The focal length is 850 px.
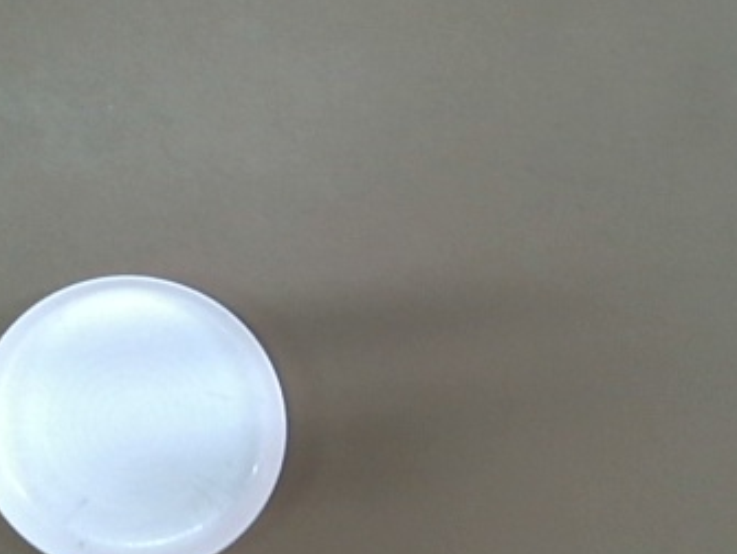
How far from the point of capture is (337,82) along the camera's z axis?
1.685 ft

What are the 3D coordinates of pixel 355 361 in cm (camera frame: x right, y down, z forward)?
(-0.9, 5.3, 52.5)

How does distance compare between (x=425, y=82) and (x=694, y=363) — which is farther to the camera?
(x=694, y=363)

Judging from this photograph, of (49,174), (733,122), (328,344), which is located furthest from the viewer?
(733,122)

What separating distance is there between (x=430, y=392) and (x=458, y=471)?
5.5 centimetres

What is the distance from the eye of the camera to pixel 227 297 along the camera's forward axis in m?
0.508

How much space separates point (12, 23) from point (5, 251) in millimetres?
129

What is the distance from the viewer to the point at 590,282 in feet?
1.805

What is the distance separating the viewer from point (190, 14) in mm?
495

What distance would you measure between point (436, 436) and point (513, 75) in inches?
8.74

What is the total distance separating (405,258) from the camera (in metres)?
0.527

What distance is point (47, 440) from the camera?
1.597 ft

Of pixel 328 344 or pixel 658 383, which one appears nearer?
pixel 328 344

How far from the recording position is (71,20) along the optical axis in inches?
18.97

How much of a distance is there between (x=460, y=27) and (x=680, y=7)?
0.439 ft

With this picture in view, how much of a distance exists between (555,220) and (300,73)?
178 mm

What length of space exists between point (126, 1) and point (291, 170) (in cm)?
13.3

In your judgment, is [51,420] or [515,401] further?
[515,401]

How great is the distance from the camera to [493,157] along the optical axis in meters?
0.534

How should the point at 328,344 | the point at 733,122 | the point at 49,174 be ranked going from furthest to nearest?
the point at 733,122 → the point at 328,344 → the point at 49,174

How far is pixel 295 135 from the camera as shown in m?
0.510

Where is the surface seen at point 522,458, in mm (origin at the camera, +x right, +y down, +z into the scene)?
(97, 116, 547)

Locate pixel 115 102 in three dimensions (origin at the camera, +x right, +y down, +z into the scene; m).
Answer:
(-0.146, -0.100, 0.489)
